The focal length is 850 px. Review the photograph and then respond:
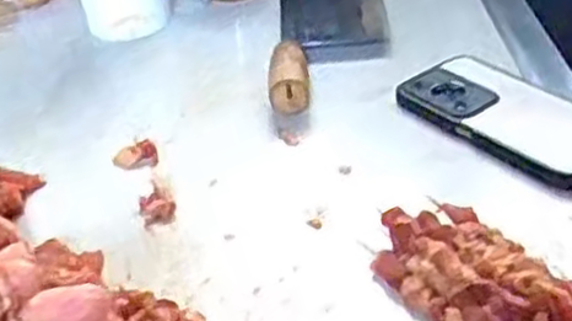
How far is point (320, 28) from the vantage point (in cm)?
75.7

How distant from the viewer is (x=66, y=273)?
0.495 m

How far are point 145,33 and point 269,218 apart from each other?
0.332m

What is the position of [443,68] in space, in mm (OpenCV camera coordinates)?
(128, -74, 694)

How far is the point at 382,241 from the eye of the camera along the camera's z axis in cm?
52.8

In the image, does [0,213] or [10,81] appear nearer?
[0,213]

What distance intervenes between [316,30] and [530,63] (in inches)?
7.26

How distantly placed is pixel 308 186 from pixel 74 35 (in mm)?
355

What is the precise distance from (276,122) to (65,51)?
0.268 m

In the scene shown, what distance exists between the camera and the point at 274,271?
52.0 cm

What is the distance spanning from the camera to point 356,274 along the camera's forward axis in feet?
1.683

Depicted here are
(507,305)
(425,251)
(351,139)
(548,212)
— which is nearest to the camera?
(507,305)

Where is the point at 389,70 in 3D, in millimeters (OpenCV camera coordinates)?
(85, -74, 703)

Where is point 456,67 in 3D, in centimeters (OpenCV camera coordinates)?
(13.7, -7.5, 69.2)

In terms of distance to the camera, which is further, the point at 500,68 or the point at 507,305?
the point at 500,68

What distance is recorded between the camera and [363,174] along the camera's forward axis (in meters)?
0.599

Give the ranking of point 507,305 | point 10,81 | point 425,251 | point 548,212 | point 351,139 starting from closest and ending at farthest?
point 507,305 < point 425,251 < point 548,212 < point 351,139 < point 10,81

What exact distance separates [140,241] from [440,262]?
199mm

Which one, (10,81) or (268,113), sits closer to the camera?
(268,113)

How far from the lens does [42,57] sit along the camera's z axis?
2.632ft

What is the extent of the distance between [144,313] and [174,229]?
9.3 cm

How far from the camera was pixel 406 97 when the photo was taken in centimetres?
65.9

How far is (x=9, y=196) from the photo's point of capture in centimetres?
58.2
